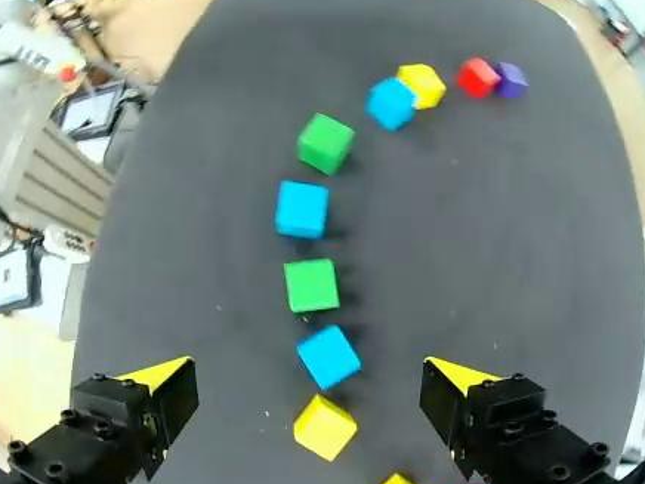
(1) Please identify which of the spot at pixel x=166, y=163 and the spot at pixel x=210, y=427 is nearest the camera.
A: the spot at pixel x=210, y=427 B: the spot at pixel x=166, y=163
Solution: A: the spot at pixel x=210, y=427
(2) Estimate the true distance between the spot at pixel x=166, y=163 and the blue cube located at x=329, y=357.
A: 15.5in B: 4.1in C: 30.1in D: 7.9in
Solution: D: 7.9in
(3) Depth comparison between the spot at pixel x=519, y=188 and the spot at pixel x=113, y=360: which is farther?
A: the spot at pixel x=519, y=188 B: the spot at pixel x=113, y=360
Solution: A: the spot at pixel x=519, y=188
(4) Is the spot at pixel x=104, y=281 nearer to the camera than the spot at pixel x=413, y=122, or the other way round?
A: the spot at pixel x=104, y=281 B: the spot at pixel x=413, y=122
Solution: A: the spot at pixel x=104, y=281
(5) Let me know how far beyond the blue cube located at x=329, y=357 the spot at pixel x=403, y=210 sits along the viewing direction.
A: 1.1in B: 2.3in C: 1.6in
Solution: B: 2.3in
(6) what's the real distance the spot at pixel x=113, y=360 to the spot at pixel x=413, y=122
A: 13.0in B: 19.5in
Solution: A: 13.0in
